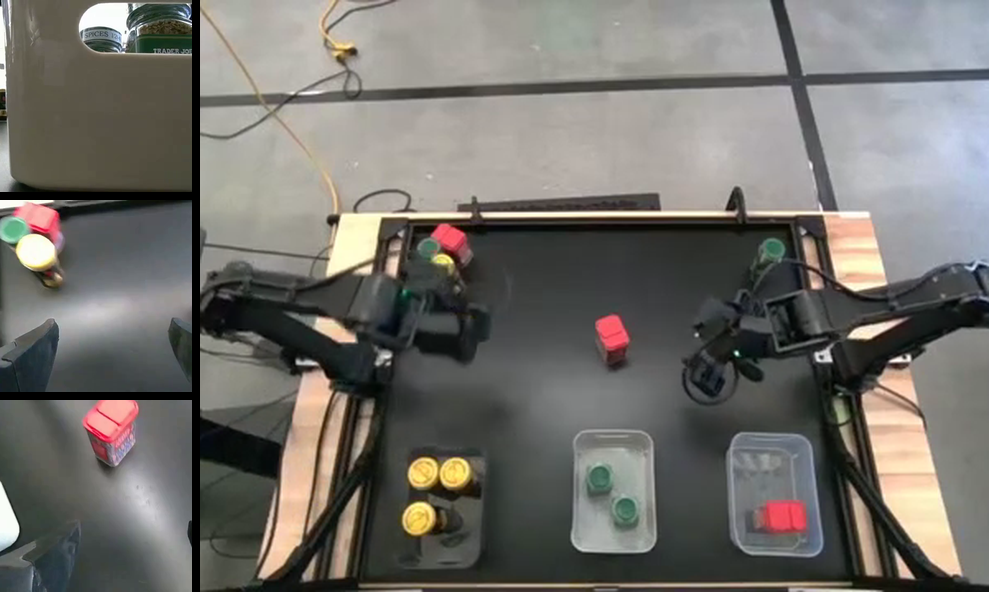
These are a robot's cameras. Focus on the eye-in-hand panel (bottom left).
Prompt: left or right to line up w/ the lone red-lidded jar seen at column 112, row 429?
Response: Left

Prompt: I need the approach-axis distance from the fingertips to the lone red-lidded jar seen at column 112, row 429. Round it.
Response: Approximately 0.13 m

